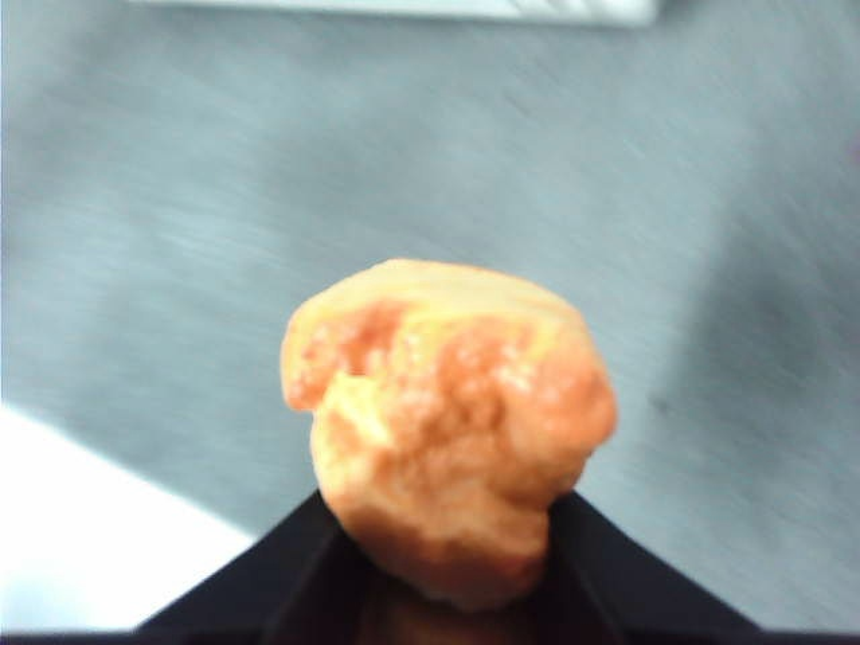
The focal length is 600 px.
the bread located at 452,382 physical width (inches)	1.8
